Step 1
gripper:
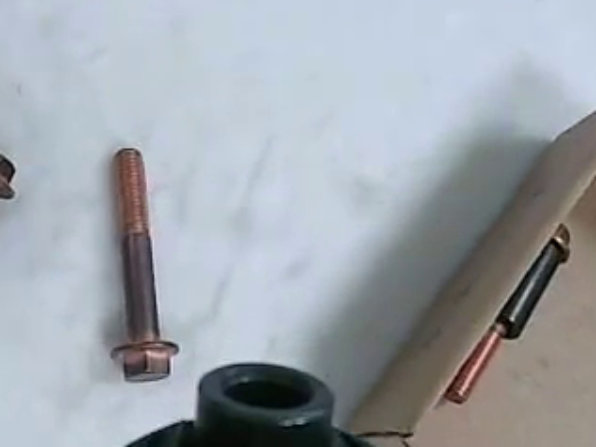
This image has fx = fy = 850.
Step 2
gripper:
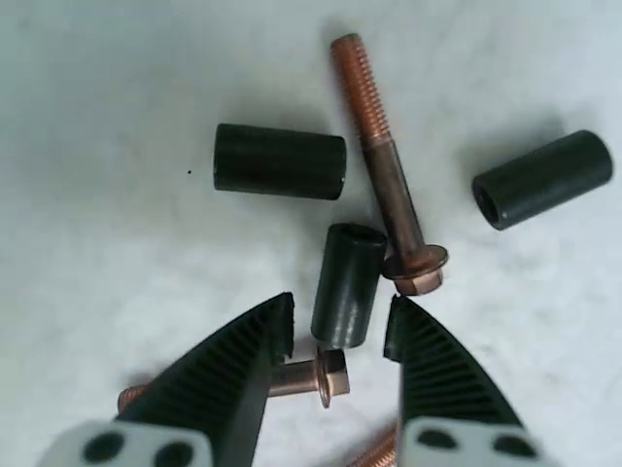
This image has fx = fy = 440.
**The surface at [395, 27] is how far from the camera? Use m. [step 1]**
0.333

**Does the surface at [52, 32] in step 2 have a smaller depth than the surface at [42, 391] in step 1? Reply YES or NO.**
YES.

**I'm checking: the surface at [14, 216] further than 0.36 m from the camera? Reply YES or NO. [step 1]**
NO.

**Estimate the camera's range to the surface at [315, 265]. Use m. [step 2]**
0.143

